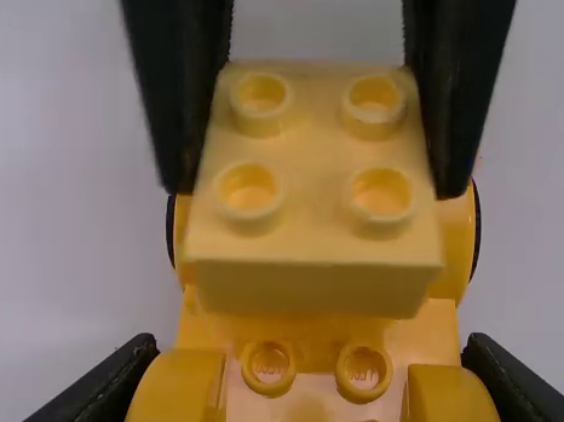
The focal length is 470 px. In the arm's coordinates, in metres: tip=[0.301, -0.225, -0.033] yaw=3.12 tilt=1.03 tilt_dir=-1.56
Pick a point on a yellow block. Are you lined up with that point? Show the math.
Yellow block: pixel (312, 219)
Where the gripper would land if lowered vertically: (305, 362)
Gap right in the picture ≈ 0.004 m
Gap up in the picture ≈ 0.009 m
Picture right, in the arm's axes = (cos(yaw), sin(yaw)) = (cos(3.12), sin(3.12)) = (-1.000, 0.022)
Picture up, in the arm's axes = (-sin(yaw), cos(yaw)) = (-0.022, -1.000)
Move = gap right × picture right + gap up × picture up = 0.004 × (-1.000, 0.022) + 0.009 × (-0.022, -1.000) = (-0.004, -0.009) m
Goal = tip + move = (0.301, -0.225) + (-0.004, -0.009) = (0.297, -0.234) m
Distance to move = √((-0.004)² + (-0.009)²) = 0.010 m
Lined up (within 0.02 m)? 0.010 < 0.02, so yes
